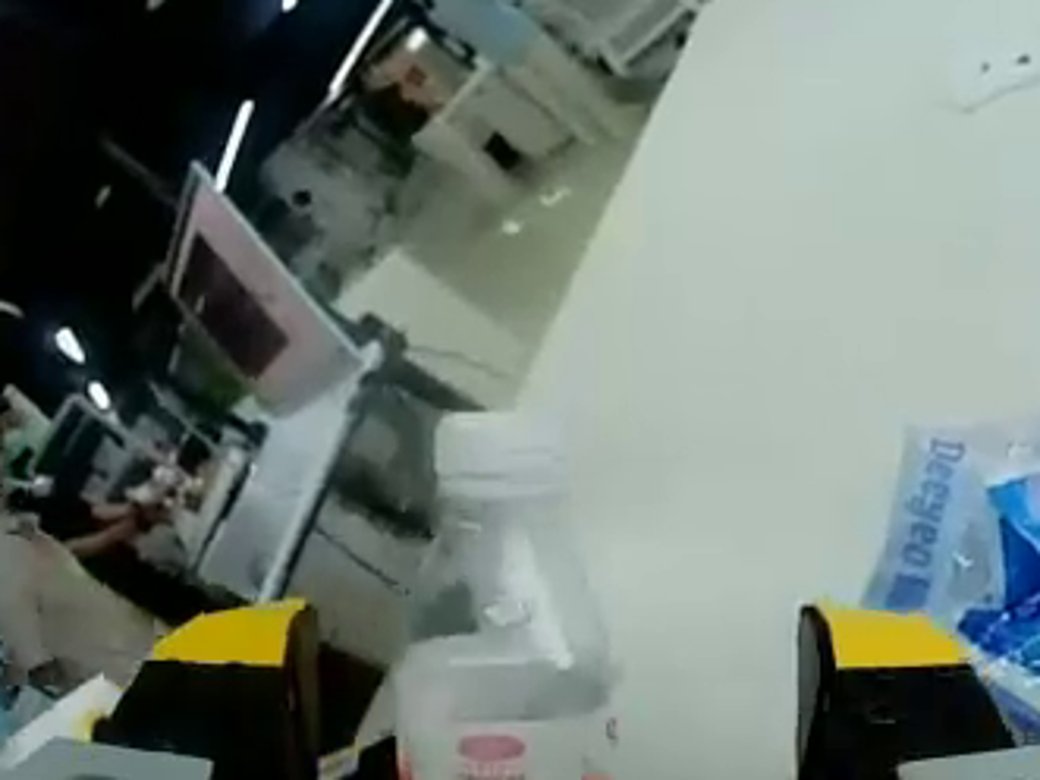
A grasp on the white cap at (494,457) requires a jaw opening of about 2 centimetres.
The physical length of the white cap at (494,457) comes to roughly 3 centimetres.
